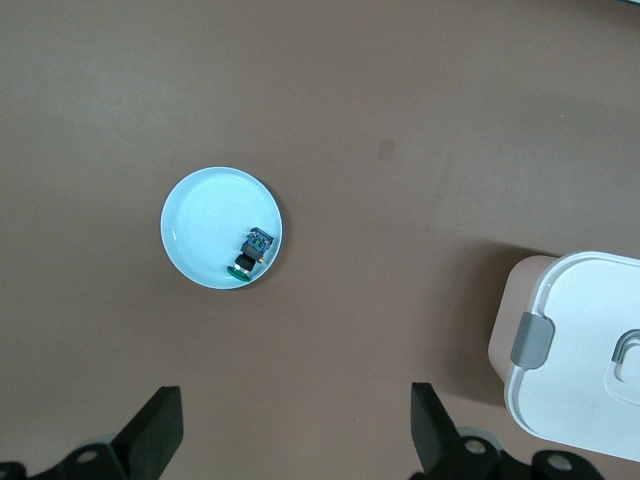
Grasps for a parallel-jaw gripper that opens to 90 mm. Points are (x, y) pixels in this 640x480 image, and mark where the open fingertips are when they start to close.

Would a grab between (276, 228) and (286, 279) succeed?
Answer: No

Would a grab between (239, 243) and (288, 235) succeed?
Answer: Yes

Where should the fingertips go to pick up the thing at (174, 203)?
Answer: [[242, 235], [254, 286]]

